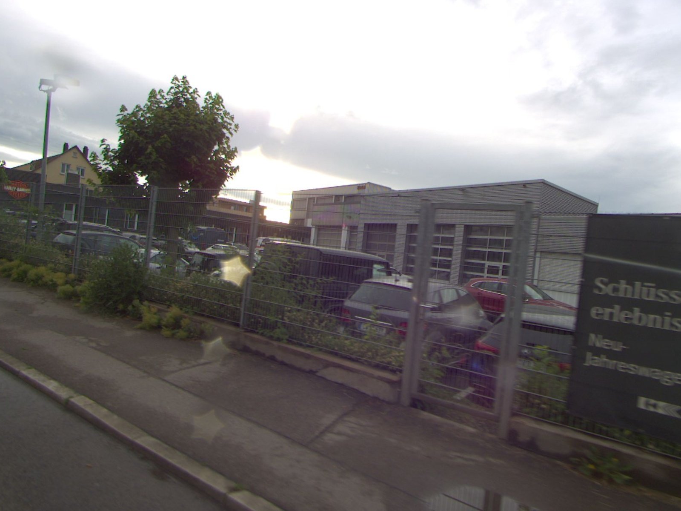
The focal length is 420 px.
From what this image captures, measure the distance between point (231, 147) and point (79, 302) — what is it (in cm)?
563

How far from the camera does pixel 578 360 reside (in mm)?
3481

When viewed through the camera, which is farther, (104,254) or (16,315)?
(104,254)

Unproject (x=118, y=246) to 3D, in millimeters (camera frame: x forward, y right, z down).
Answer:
(7845, -3976, -145)

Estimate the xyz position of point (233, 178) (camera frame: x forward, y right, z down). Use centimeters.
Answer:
(1118, -276, -191)

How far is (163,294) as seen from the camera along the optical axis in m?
7.38

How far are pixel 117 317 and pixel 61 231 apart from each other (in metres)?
3.55

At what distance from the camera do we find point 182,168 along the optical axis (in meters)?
10.7

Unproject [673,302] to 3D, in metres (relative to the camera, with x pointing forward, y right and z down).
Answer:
(3.12, 2.60, 0.35)

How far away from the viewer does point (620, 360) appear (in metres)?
3.29

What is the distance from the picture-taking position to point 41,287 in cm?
922

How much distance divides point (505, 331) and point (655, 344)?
1.17m

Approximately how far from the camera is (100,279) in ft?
23.9

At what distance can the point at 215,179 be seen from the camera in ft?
36.1

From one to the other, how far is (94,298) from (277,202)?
3.84 metres

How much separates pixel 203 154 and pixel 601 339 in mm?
9661

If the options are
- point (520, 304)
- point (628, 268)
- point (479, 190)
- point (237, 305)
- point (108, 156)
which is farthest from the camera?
point (479, 190)

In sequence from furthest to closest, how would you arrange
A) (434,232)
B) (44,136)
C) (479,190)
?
(479,190) > (44,136) > (434,232)

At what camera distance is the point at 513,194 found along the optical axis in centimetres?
2258

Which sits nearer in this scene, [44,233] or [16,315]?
[16,315]

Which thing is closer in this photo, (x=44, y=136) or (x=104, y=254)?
(x=104, y=254)

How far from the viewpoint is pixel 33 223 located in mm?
10219

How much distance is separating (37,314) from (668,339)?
321 inches
